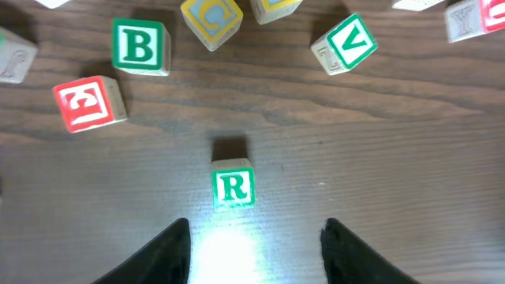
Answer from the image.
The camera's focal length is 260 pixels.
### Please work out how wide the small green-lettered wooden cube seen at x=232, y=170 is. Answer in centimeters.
roughly 2.9 centimeters

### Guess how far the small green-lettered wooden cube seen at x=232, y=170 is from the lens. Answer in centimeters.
roughly 18.1 centimeters

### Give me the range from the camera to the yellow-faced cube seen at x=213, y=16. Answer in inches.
roughly 6.5 inches

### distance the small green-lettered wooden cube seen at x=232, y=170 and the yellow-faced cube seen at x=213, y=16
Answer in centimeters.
roughly 10.3 centimeters

